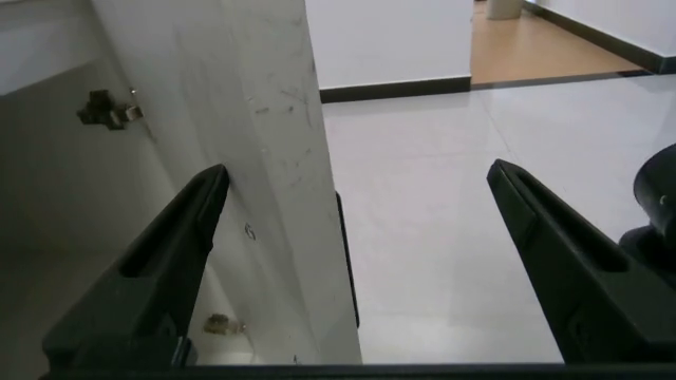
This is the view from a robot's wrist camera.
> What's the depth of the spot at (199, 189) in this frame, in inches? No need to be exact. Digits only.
4
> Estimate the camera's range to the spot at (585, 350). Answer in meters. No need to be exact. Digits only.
0.08
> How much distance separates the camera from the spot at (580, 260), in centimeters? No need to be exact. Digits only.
8
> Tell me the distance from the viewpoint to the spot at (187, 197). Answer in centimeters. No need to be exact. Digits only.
10
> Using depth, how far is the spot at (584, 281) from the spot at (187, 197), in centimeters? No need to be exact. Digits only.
10
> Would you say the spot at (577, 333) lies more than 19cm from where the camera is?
nope
